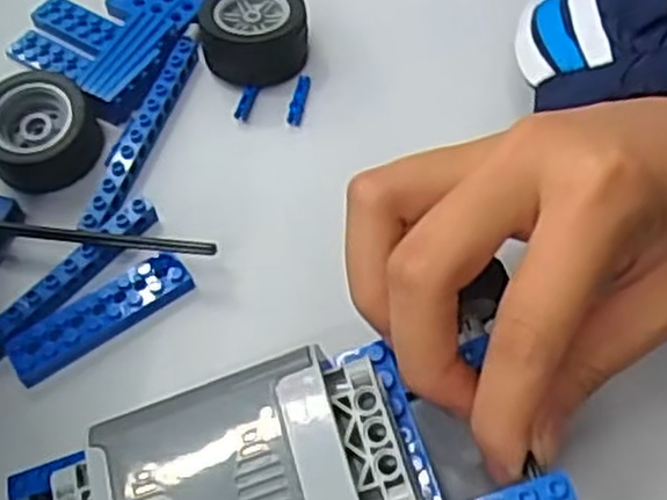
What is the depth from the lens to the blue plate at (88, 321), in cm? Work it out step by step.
Opposite edges: (12, 368), (185, 265)
Physical span across the view ≈ 6.8 cm
Span in the image = √((185 - 12)² + (368 - 265)²) = 201 px
Focal length ≈ 860 px
Distance from the camera = focal length × physical span / span in the image = 860 × 6.8 / 201 = 29.1 cm
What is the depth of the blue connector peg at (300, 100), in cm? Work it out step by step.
Opposite edges: (304, 73), (292, 127)
Physical span across the view ≈ 2.2 cm
Span in the image = √((304 - 292)² + (127 - 73)²) = 55 px
Distance from the camera = focal length × physical span / span in the image = 860 × 2.2 / 55 = 34.4 cm
